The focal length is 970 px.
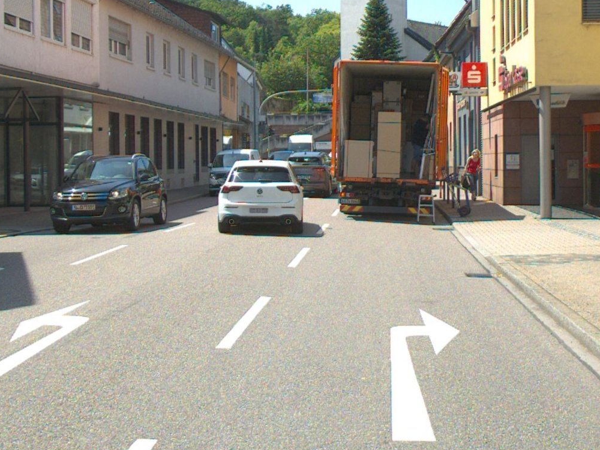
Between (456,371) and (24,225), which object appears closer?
(456,371)

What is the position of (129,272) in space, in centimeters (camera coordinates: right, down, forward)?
(-232, 62, 1340)

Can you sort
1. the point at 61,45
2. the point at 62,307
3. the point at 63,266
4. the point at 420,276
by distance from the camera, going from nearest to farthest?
the point at 62,307
the point at 420,276
the point at 63,266
the point at 61,45

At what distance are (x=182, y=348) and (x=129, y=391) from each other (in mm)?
1287

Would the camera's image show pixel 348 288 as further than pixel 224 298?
Yes

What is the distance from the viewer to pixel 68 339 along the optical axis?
8.55 metres

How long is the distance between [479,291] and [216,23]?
4511 cm

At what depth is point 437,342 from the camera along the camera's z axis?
8.44 m

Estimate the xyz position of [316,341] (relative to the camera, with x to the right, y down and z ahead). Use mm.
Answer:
(148, 981, 8665)

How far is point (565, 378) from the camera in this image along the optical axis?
7.13 m

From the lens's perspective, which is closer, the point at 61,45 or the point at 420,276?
the point at 420,276

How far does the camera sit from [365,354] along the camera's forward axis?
7923 millimetres

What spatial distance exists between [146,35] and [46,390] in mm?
33031

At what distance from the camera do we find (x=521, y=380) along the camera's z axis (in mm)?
7034

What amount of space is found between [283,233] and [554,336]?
37.3 ft

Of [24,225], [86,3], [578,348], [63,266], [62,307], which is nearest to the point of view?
[578,348]

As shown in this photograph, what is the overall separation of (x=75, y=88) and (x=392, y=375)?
71.1 ft

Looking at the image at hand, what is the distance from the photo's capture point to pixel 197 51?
1855 inches

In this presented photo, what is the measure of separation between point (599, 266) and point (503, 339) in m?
5.25

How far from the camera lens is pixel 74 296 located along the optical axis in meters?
11.2

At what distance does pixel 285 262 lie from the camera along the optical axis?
14572mm

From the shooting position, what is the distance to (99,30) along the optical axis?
3249 centimetres

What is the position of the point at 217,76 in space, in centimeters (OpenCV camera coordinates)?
(-439, -751, 5122)
